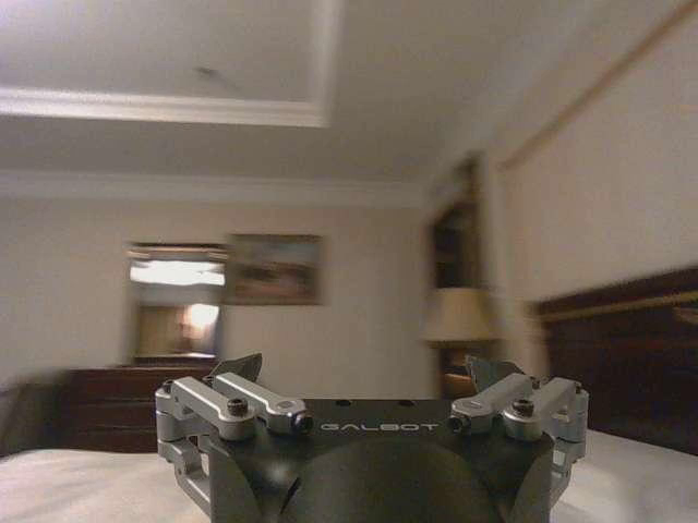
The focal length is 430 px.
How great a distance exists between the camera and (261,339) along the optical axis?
3.27 meters

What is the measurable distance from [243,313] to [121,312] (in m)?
0.91

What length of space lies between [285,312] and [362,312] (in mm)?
615

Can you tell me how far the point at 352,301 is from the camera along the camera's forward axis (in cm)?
343.6

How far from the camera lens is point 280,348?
3267mm

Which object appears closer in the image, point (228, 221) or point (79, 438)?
point (79, 438)

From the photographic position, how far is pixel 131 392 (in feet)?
9.47

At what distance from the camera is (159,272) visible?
3.29 metres

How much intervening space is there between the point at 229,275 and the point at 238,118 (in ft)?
4.03

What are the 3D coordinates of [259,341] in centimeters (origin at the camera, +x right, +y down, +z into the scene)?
(-65.2, 58.8, 327.8)

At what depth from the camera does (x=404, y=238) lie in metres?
3.59

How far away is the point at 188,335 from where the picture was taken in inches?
127.83

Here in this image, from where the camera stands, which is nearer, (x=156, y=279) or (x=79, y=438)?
(x=79, y=438)

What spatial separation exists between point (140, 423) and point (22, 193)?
2051 mm

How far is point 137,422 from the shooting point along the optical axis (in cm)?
286.1

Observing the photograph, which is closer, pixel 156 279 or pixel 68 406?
pixel 68 406

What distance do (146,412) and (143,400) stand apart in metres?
0.09

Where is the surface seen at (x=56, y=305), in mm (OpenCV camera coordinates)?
(-2145, 302, 3156)

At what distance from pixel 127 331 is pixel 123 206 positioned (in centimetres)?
100.4

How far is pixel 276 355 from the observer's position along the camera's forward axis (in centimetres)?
326.5

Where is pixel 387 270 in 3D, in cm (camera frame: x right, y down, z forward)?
(35.9, 4.7, 352.8)
